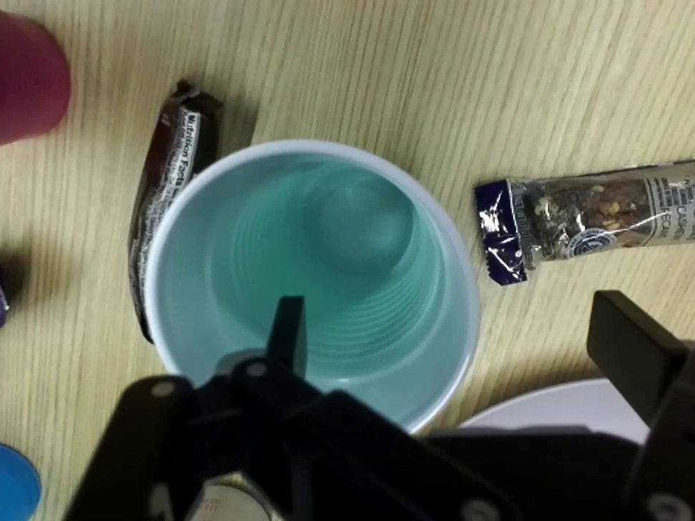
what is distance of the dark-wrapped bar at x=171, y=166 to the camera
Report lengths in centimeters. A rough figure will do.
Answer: Around 24 centimeters
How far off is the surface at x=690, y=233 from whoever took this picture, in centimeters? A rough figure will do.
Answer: Around 22 centimeters
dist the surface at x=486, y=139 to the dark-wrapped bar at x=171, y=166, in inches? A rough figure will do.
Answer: Around 6 inches
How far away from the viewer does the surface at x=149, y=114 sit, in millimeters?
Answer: Around 260 millimeters
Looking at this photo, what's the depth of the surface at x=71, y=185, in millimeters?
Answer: Around 275 millimeters
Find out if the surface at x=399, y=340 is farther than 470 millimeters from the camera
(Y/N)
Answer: N
